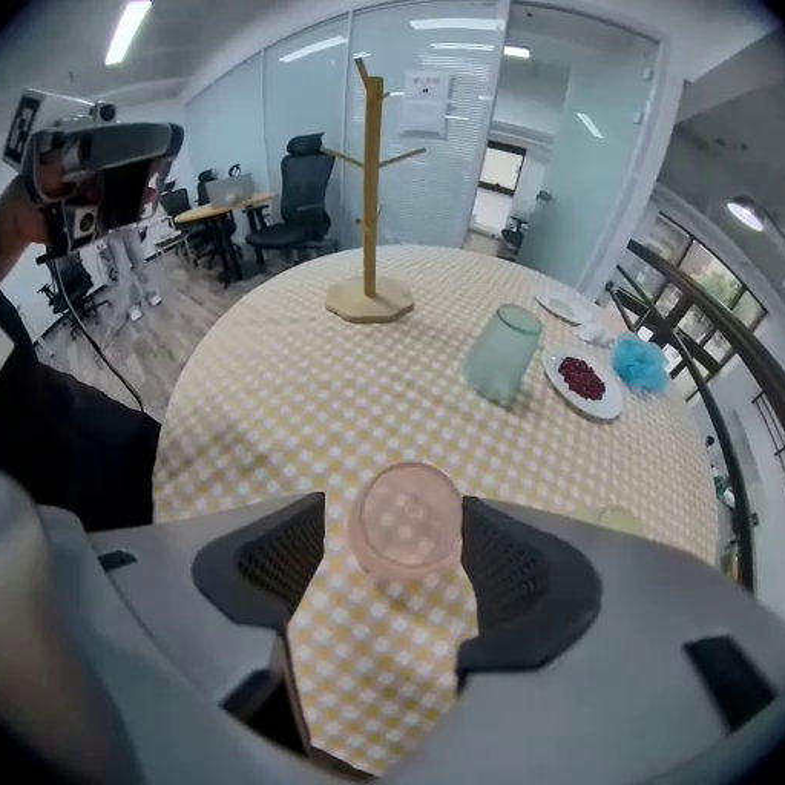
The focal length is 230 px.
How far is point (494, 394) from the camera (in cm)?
26.8
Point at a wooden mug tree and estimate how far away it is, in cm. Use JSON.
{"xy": [367, 186], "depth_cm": 25.6}
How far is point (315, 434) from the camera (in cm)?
22.5
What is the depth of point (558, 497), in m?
0.20
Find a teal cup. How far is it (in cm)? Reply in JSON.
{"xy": [503, 354], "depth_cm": 23.7}
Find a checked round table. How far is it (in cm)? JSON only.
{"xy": [310, 400], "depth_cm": 25.0}
